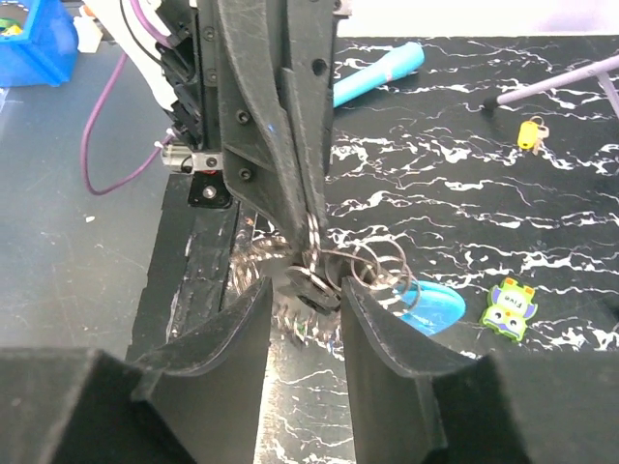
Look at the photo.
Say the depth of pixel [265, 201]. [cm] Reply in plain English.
Pixel [265, 201] is at a depth of 19 centimetres.
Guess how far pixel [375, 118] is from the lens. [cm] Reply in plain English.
The camera is separated from pixel [375, 118] by 61 centimetres.
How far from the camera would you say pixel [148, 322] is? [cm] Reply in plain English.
The camera depth at pixel [148, 322] is 53 centimetres.
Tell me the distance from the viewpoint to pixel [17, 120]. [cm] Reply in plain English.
Along the camera's viewing axis, pixel [17, 120] is 70 centimetres out.
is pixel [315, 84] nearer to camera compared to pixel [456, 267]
yes
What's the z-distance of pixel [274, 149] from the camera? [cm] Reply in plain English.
The camera is separated from pixel [274, 149] by 16 centimetres.
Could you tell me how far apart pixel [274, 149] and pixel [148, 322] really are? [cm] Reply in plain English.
The 3D distance between pixel [274, 149] and pixel [148, 322] comes to 46 centimetres.
